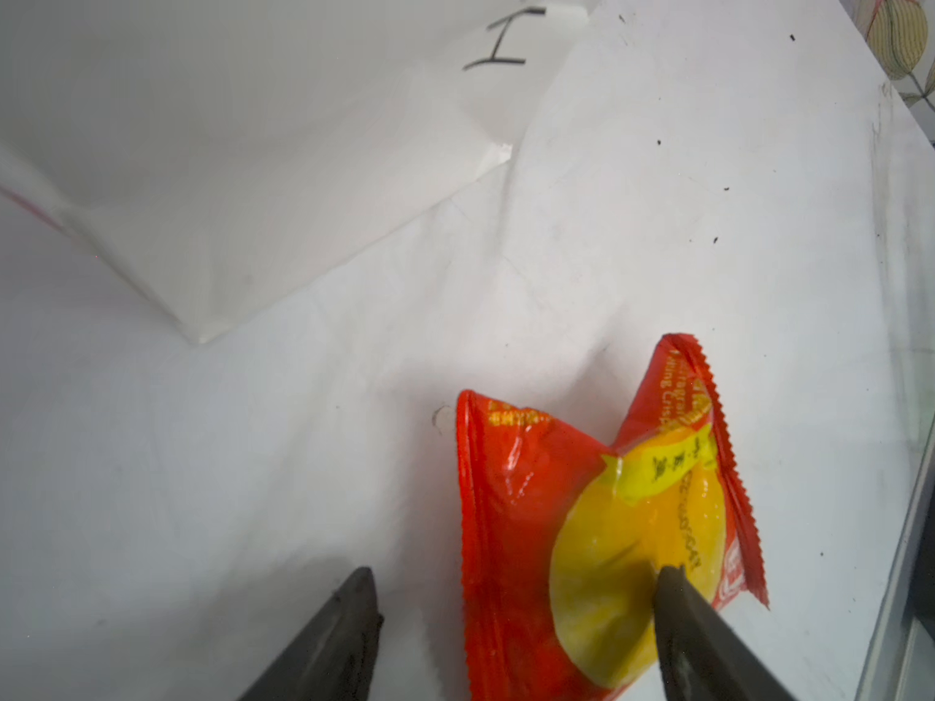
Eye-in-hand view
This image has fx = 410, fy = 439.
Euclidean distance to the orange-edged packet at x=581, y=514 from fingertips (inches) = 0.9
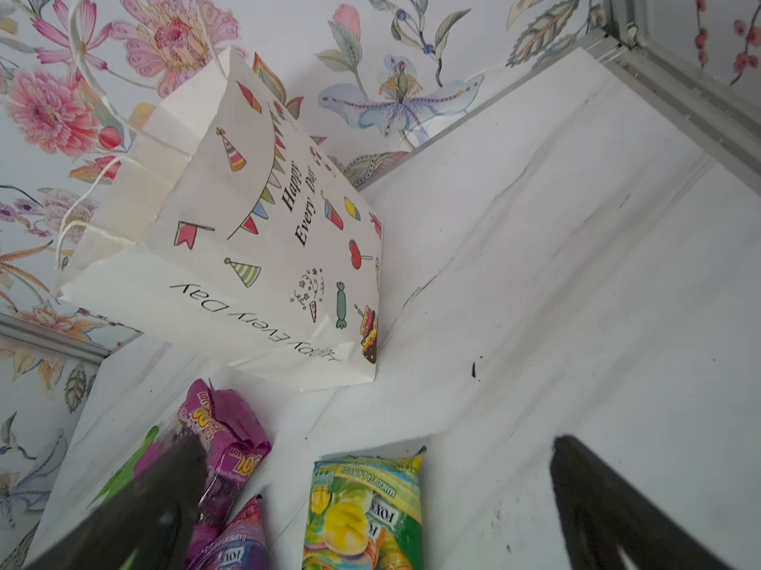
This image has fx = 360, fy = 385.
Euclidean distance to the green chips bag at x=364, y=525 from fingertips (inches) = 9.6
